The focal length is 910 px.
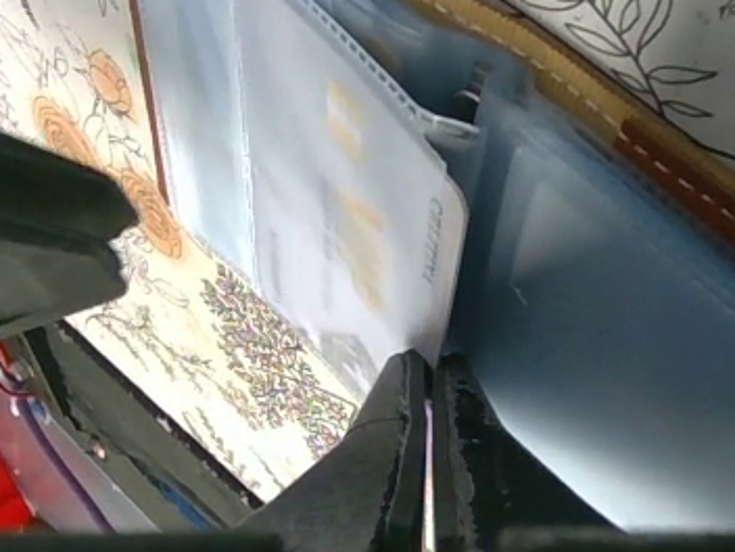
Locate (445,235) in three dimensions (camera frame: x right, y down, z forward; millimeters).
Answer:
(11, -5, 119)

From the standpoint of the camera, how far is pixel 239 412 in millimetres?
281

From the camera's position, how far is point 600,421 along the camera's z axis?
0.124 metres

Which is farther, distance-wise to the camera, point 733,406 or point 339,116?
point 339,116

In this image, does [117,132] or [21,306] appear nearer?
[21,306]

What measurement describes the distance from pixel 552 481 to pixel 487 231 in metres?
0.042

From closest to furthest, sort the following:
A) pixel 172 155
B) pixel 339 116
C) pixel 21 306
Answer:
pixel 339 116
pixel 21 306
pixel 172 155

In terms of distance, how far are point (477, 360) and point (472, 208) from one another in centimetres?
2.7

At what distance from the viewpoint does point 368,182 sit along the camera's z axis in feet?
0.433

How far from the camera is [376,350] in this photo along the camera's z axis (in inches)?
6.37

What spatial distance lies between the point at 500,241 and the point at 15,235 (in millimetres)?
81

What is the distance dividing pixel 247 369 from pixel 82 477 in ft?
1.090

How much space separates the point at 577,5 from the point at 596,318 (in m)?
0.039

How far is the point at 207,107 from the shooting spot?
6.70 inches

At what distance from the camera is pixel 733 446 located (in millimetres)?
110

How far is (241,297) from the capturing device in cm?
23.2

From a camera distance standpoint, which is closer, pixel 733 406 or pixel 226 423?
pixel 733 406

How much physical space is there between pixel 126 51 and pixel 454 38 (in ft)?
0.370

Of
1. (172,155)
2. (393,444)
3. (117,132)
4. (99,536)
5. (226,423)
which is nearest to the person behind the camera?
(99,536)

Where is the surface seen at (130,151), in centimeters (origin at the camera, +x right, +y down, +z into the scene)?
(-6.0, -3.2, 23.4)

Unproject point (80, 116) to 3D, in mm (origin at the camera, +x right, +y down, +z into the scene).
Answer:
(-77, -43, 248)

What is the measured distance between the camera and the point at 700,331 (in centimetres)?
10.5

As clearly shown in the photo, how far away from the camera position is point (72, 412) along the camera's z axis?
467 millimetres
